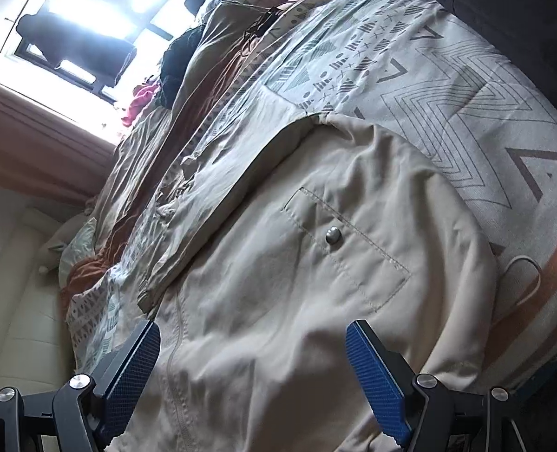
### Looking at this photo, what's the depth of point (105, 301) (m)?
Estimated at 0.909m.

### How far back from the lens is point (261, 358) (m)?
It's 0.226m away.

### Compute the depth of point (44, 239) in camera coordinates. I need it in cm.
I'd say 149.5cm.

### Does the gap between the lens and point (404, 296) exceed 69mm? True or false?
true

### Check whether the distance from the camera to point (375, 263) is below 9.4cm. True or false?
false

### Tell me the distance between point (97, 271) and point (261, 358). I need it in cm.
Best guess: 113.1cm.

